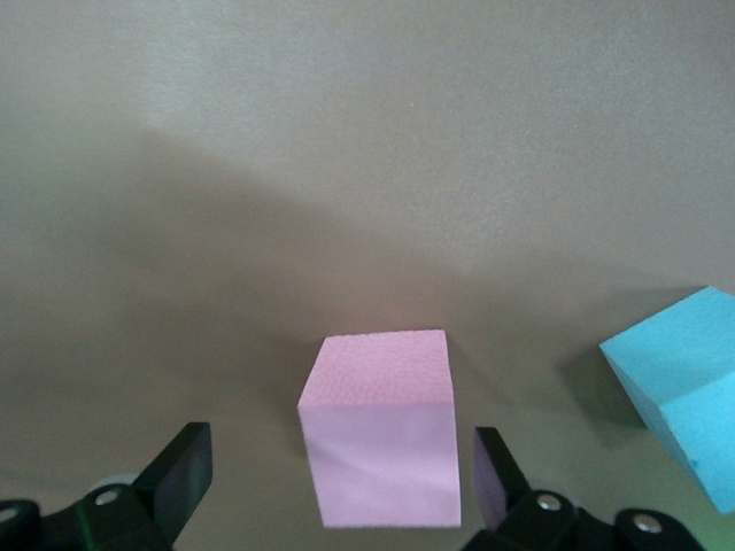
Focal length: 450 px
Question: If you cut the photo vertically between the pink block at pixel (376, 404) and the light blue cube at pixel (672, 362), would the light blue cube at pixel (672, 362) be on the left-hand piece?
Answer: No

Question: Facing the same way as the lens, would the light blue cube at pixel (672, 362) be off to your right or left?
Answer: Right

